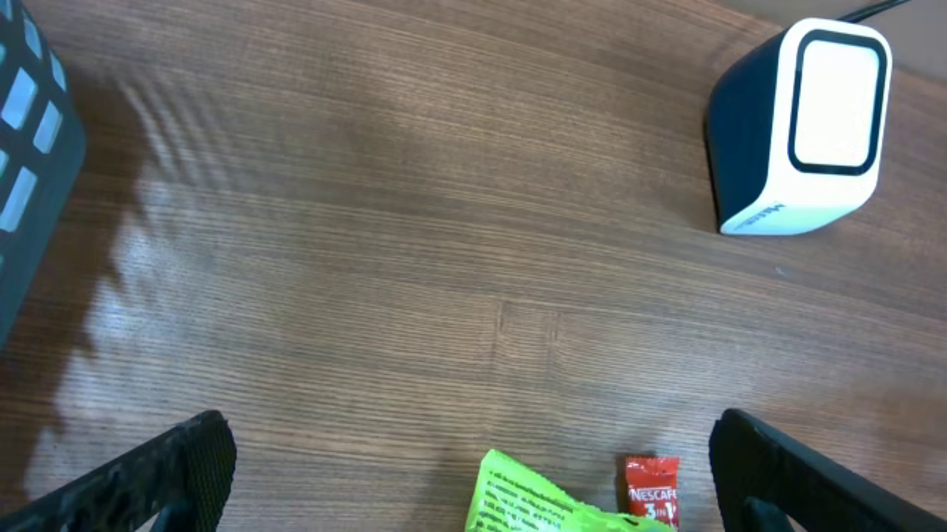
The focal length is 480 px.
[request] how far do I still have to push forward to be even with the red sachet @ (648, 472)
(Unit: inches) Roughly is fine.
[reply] 5 in.
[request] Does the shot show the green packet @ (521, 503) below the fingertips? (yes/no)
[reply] Yes.
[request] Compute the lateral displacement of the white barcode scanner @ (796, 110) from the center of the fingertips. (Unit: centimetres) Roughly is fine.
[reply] 20 cm to the right.
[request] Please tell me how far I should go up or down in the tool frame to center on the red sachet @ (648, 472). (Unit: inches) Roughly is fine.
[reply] 7 in down.
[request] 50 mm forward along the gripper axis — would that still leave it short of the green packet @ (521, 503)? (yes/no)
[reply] Yes.
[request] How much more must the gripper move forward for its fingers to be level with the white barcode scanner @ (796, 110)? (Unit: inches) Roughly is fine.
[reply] 9 in.
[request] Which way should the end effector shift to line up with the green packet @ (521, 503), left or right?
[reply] Right.
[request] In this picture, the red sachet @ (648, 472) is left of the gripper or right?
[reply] Right.
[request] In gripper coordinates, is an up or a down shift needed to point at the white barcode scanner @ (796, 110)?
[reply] Up.
